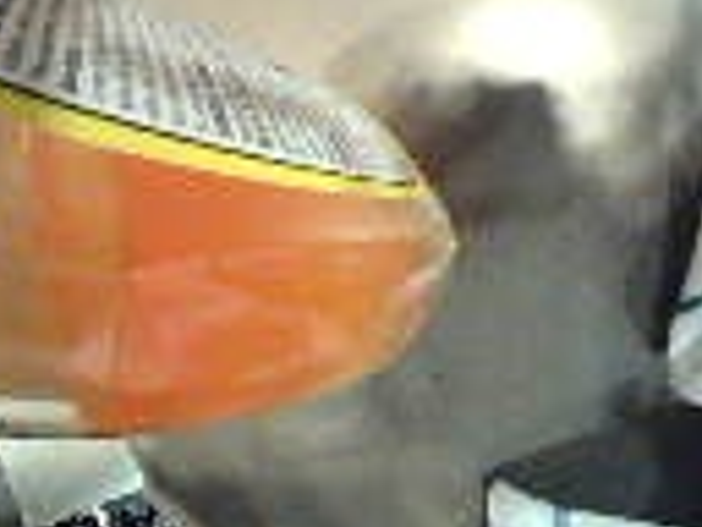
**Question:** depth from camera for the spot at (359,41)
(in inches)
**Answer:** Looks like 4.7 inches.

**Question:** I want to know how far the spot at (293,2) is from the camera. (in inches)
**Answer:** The spot at (293,2) sits about 5.1 inches away.

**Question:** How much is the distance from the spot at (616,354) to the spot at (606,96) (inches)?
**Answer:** About 2.6 inches.

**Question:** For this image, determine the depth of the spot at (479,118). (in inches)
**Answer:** I'd estimate 4.0 inches.

